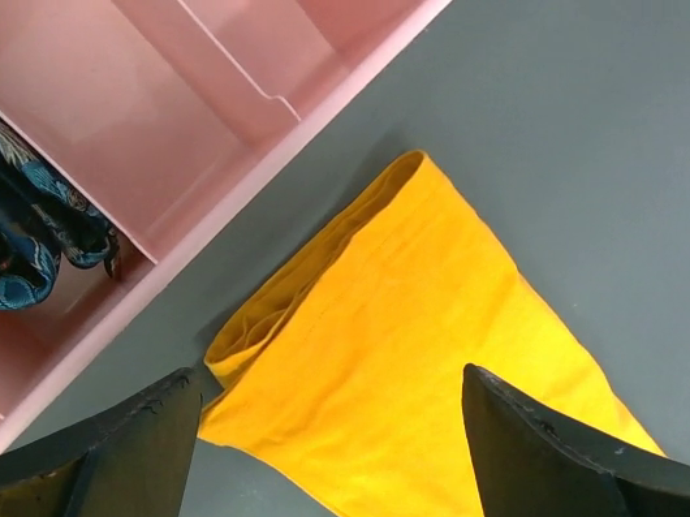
Is the pink tray at pixel (169, 104) left or right of the fingertips from this viewpoint?
left
Is the pink tray at pixel (169, 104) found to the left or right of the orange cloth at pixel (340, 361) in this wrist-cam image?
left
When the orange cloth at pixel (340, 361) is moved to the pink tray at pixel (169, 104), is the motion up or down in the image?
up
